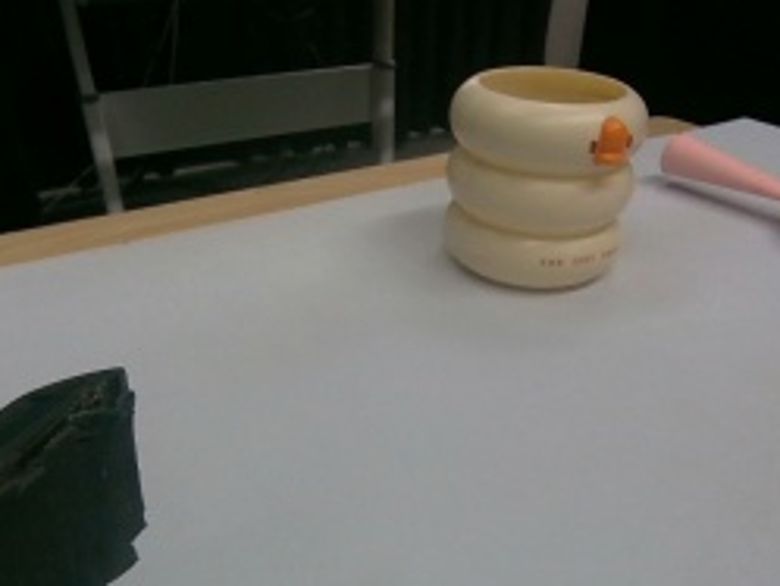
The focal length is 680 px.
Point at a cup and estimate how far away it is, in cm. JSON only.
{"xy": [543, 177], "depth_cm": 33.9}
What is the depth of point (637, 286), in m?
0.39
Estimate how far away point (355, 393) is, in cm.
29.9
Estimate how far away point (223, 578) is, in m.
0.22
